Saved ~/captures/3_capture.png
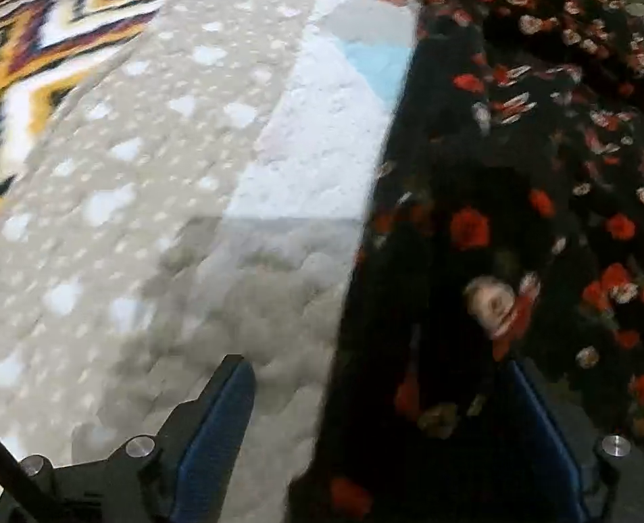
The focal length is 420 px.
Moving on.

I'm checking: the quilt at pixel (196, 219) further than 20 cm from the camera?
no
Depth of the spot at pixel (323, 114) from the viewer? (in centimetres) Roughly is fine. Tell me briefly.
18 cm from the camera.
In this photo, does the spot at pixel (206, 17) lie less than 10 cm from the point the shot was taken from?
no
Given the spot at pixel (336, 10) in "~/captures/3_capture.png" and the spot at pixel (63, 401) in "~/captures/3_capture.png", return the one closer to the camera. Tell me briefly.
Pretty sure it's the spot at pixel (63, 401) in "~/captures/3_capture.png".
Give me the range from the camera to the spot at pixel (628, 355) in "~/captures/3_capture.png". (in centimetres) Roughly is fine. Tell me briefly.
The depth is 13 cm.
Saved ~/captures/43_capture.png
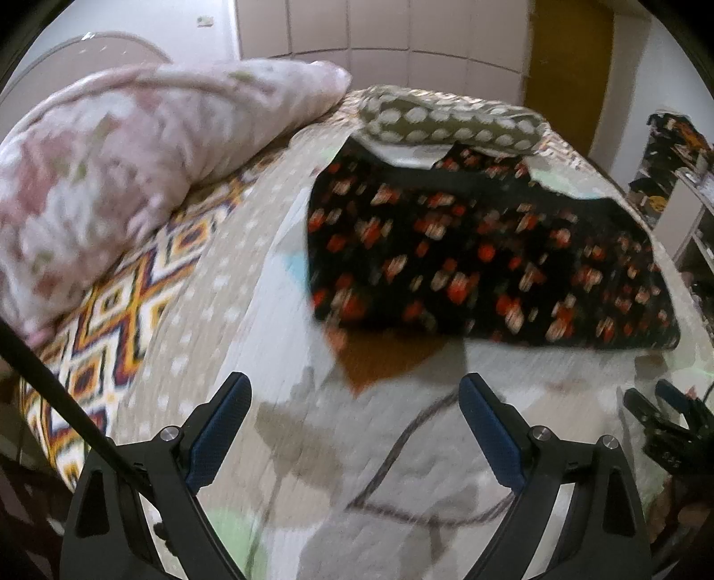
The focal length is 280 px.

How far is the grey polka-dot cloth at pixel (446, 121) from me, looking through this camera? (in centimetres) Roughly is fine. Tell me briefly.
About 44 cm from the camera.
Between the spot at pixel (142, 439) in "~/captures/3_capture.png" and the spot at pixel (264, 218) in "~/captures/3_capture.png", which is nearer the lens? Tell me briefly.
It's the spot at pixel (142, 439) in "~/captures/3_capture.png".
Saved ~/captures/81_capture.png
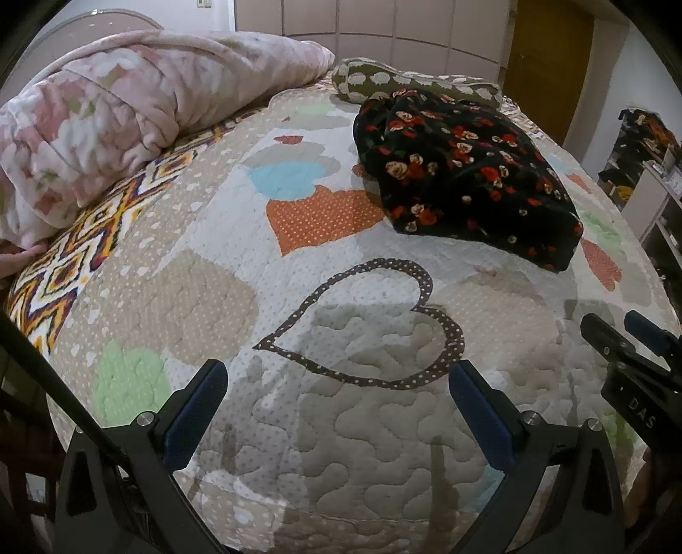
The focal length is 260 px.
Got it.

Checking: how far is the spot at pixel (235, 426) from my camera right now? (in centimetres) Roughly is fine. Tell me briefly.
Depth: 12 cm.
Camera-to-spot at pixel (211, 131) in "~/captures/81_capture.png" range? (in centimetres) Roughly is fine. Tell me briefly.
Around 43 cm.
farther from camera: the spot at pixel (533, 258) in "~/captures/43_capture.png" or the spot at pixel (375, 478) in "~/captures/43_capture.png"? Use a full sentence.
The spot at pixel (533, 258) in "~/captures/43_capture.png" is the more distant one.
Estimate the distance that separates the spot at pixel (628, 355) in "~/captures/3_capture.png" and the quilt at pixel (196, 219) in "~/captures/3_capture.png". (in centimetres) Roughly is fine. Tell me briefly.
Somewhere around 17 cm.
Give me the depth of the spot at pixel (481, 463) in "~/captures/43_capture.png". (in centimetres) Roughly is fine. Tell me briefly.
Roughly 15 cm.
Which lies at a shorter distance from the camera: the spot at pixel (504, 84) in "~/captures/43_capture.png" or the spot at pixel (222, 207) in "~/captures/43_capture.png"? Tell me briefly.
Going with the spot at pixel (222, 207) in "~/captures/43_capture.png".
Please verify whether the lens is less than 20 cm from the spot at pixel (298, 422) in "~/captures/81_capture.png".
yes
